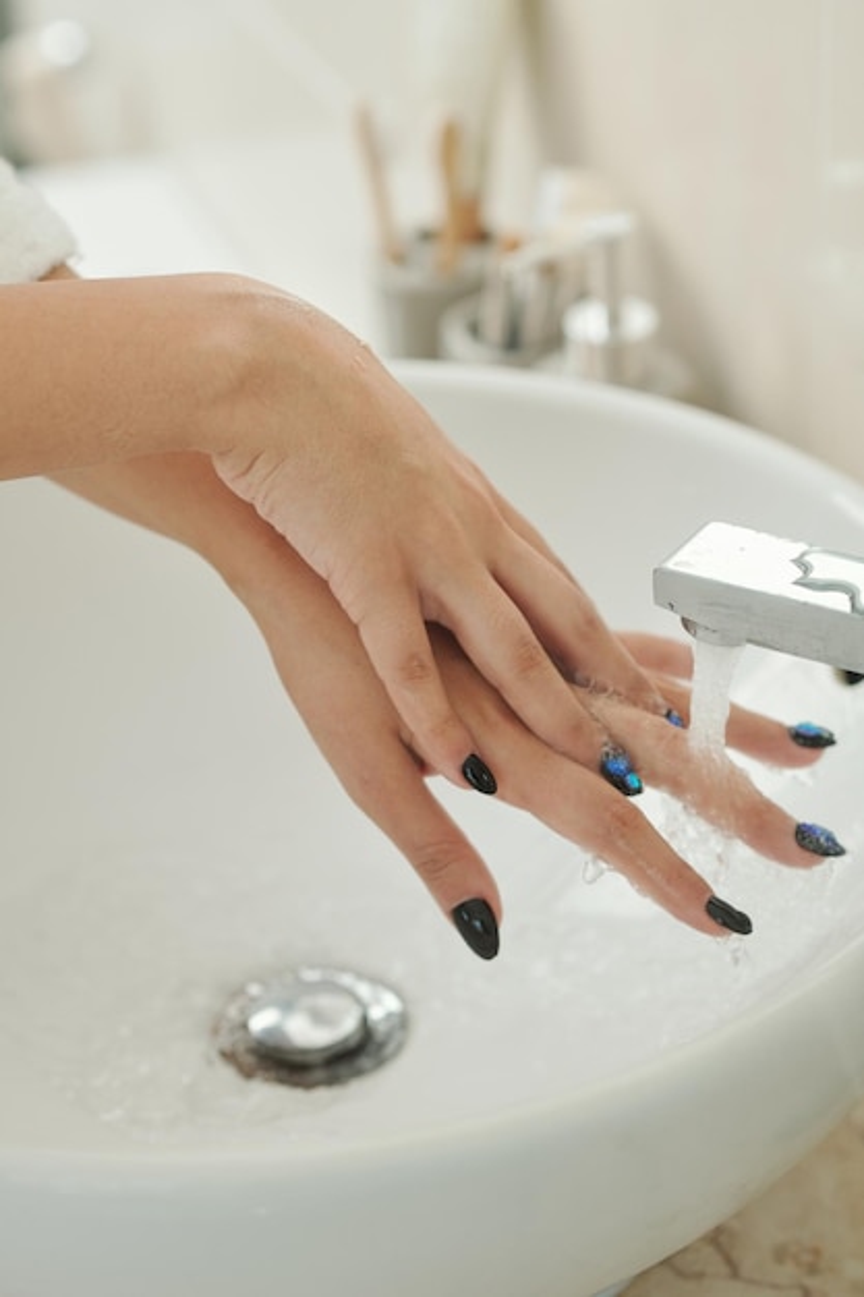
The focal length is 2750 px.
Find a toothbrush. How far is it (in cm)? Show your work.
Location: (378, 185)
Opposite edges: (359, 104), (394, 262)
Span in pixels = √((394 - 359)² + (262 - 104)²) = 162 px
Real span ≈ 9.0 cm
Depth = focal length · real span / span in pixels = 2750 · 9.0 / 162 = 152.8 cm
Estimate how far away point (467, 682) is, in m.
1.08
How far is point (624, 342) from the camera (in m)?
1.38
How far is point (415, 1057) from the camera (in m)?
1.15
